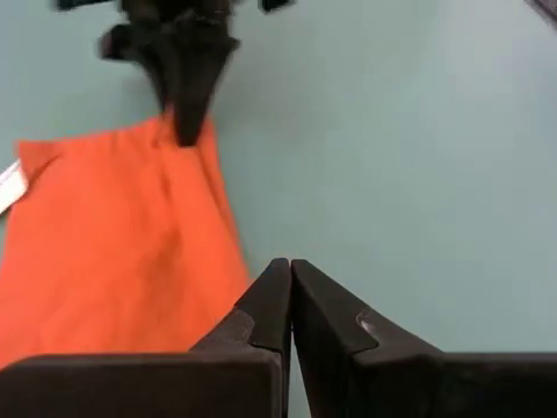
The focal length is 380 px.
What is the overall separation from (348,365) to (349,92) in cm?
32.0

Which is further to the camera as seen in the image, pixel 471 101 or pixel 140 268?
pixel 471 101

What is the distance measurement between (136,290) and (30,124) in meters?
0.206

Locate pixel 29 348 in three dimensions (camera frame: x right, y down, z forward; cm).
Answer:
(-14.9, 8.4, 21.4)

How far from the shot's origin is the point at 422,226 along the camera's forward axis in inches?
10.89

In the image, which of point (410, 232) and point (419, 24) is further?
point (419, 24)

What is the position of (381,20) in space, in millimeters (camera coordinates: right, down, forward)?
(108, -199, 403)

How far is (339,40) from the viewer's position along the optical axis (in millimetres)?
386

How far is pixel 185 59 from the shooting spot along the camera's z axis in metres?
0.268

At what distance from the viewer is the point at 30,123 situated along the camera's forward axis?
0.327 metres

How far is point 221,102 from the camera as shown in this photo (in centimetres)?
34.3

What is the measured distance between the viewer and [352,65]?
0.366 meters

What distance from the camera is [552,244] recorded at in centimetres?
26.4

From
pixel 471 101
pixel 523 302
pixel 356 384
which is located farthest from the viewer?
pixel 471 101

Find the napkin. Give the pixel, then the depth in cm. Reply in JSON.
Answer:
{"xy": [113, 256], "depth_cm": 25.0}

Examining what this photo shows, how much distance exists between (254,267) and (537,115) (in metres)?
0.272

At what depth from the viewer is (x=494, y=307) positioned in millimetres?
238

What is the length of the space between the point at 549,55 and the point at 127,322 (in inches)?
17.01
